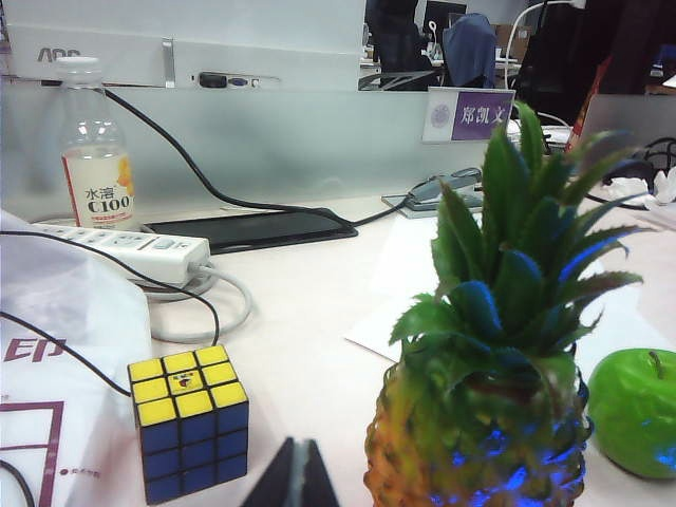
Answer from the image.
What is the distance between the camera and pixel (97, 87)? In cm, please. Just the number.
48.9
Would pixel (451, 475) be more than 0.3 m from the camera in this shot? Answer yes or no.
no
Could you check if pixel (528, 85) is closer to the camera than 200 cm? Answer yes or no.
yes
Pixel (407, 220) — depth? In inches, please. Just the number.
27.8
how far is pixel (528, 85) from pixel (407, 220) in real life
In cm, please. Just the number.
66.5
